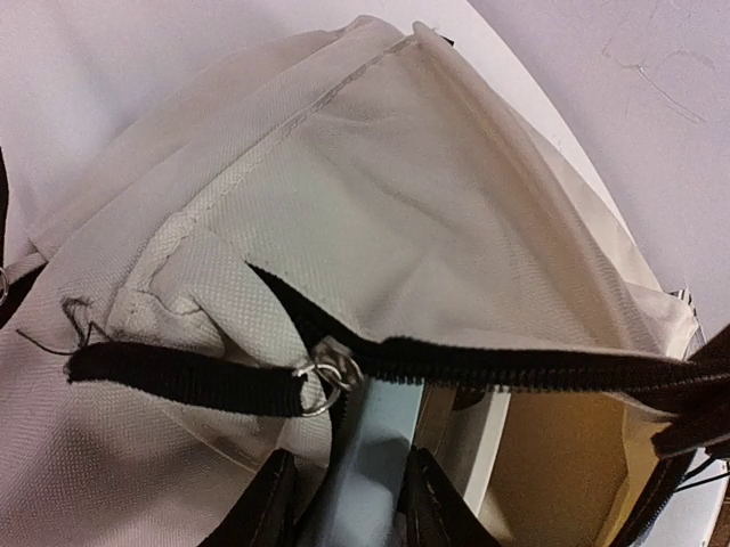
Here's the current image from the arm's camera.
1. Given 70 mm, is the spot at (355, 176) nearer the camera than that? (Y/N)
N
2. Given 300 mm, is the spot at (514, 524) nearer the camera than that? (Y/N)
Y
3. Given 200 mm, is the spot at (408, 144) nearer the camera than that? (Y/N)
Y
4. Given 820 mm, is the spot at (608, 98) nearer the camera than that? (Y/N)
Y
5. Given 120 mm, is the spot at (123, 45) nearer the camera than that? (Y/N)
N
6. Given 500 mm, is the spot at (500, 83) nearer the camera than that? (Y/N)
Y
